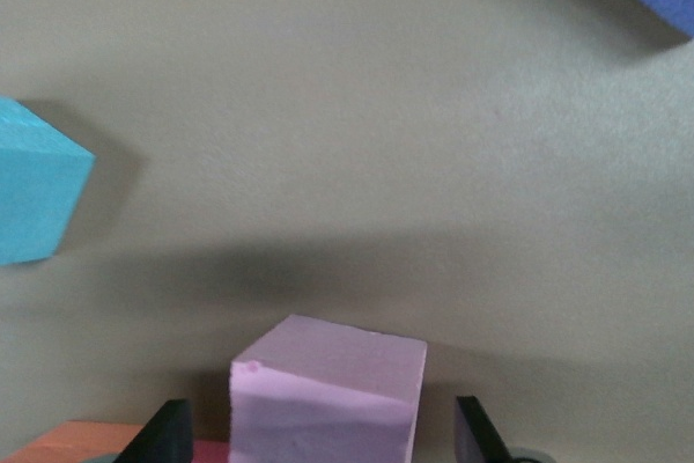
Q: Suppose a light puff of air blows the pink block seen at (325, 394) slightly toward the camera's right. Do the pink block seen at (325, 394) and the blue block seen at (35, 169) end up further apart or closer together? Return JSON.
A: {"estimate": "further apart"}
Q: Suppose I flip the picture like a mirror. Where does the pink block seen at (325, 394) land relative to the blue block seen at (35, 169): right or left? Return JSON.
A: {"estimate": "left"}
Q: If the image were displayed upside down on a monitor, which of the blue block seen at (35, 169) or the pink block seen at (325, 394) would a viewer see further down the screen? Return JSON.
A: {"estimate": "the blue block"}
